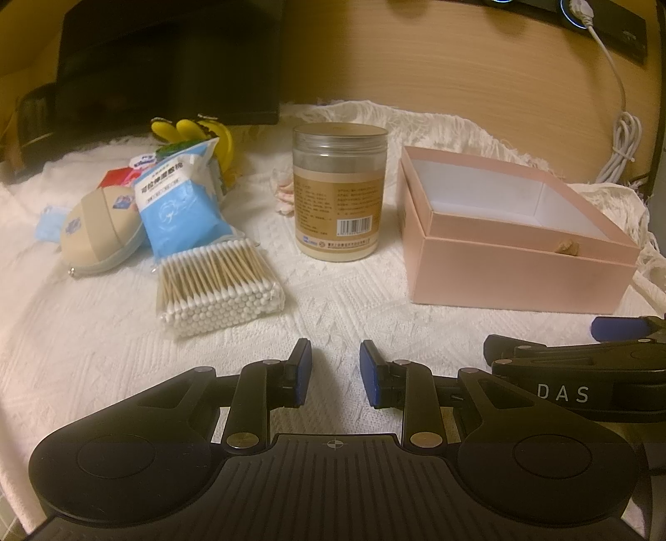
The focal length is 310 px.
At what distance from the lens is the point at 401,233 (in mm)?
276

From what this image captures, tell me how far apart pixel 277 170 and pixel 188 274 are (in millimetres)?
256

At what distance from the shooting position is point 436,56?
1.133ft

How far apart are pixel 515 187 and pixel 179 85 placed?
489mm

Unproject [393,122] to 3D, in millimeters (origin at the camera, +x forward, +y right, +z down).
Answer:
(372, 79, -199)

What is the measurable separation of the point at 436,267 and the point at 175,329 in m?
0.158

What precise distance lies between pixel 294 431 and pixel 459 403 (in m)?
0.076

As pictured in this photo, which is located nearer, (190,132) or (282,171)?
(190,132)

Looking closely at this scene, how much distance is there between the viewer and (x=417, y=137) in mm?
376

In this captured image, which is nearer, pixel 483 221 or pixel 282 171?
pixel 483 221

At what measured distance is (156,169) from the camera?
0.756ft

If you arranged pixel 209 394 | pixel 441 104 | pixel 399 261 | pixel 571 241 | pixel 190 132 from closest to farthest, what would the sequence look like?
pixel 209 394 → pixel 571 241 → pixel 399 261 → pixel 190 132 → pixel 441 104

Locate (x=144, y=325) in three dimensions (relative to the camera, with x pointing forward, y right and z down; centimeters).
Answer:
(17.6, -12.5, 3.4)

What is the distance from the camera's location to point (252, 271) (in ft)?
0.639

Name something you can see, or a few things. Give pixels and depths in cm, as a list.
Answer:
- cotton swab pack (219, 287): 17.6 cm

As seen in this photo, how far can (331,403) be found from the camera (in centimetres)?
13.9

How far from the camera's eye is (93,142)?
495mm

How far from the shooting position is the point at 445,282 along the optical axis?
0.187 m
